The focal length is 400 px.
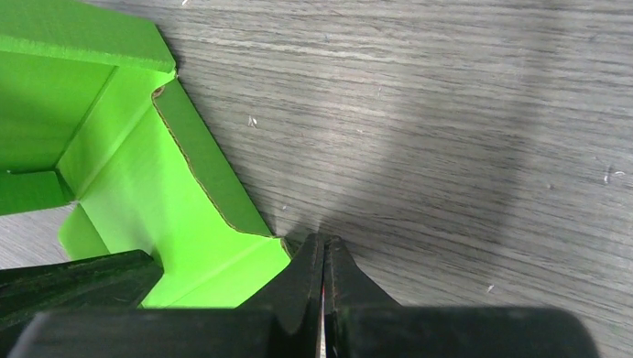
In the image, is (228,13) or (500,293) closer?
(500,293)

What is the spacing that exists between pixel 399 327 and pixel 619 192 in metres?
0.099

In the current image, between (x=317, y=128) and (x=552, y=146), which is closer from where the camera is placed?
(x=552, y=146)

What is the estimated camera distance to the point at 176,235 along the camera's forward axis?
0.631 ft

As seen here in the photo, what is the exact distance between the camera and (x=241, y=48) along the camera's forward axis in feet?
0.492

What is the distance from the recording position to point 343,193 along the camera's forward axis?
14.2 cm

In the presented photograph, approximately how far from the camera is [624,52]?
0.093 metres

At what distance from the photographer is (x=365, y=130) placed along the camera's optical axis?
0.435ft

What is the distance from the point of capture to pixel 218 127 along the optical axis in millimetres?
165

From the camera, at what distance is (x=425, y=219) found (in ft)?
0.422

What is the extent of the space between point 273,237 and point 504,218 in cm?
8.8

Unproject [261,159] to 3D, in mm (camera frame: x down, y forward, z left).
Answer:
(-7, 158, 21)

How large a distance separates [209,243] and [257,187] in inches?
1.61

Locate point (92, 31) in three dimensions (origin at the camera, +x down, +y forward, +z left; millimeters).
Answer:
(-52, 143, 78)

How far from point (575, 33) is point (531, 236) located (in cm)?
5.6

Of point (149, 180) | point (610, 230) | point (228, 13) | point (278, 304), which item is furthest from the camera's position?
point (149, 180)

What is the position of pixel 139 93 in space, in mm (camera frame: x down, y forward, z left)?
(-38, 179, 78)

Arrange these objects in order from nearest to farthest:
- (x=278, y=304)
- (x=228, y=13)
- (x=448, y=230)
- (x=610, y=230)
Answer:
(x=278, y=304) → (x=610, y=230) → (x=448, y=230) → (x=228, y=13)

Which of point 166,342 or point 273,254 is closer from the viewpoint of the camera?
point 166,342

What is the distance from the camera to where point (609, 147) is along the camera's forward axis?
3.89 inches

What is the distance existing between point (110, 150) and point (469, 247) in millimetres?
174

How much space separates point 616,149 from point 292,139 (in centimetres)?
9.9

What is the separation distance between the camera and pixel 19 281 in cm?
16.3
